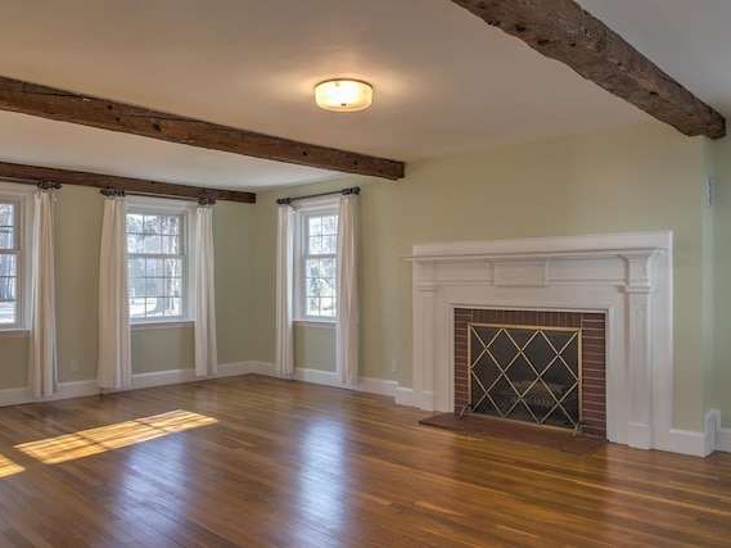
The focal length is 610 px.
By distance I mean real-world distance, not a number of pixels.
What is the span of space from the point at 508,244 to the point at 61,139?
12.2ft

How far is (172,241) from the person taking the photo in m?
7.41

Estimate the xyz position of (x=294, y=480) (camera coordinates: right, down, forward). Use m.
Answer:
(-0.43, 1.26, 3.74)

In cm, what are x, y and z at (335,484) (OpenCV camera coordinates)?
(-18, 126, 366)

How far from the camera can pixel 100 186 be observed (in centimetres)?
655

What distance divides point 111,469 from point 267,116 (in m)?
2.56

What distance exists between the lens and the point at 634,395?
4.40 m

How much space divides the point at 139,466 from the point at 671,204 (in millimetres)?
4062

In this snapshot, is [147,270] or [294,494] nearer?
[294,494]

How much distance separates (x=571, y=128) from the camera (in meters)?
4.59

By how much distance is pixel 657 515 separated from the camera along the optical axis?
312cm

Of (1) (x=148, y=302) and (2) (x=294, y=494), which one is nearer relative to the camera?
(2) (x=294, y=494)

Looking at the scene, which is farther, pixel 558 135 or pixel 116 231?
pixel 116 231

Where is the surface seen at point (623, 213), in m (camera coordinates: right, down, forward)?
(1.93, -0.45, 4.55)

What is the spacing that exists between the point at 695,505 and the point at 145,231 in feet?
19.9

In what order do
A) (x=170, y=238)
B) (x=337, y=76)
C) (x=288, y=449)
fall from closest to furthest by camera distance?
(x=337, y=76) < (x=288, y=449) < (x=170, y=238)

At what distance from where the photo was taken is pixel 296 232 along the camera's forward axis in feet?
24.2

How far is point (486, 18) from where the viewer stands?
2.21 metres

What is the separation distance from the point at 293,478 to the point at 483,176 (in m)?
3.00

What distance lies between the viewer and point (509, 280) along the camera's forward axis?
505 centimetres

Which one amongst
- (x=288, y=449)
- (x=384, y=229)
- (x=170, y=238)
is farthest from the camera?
(x=170, y=238)

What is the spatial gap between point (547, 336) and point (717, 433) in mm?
1335

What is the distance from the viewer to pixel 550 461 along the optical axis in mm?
4055
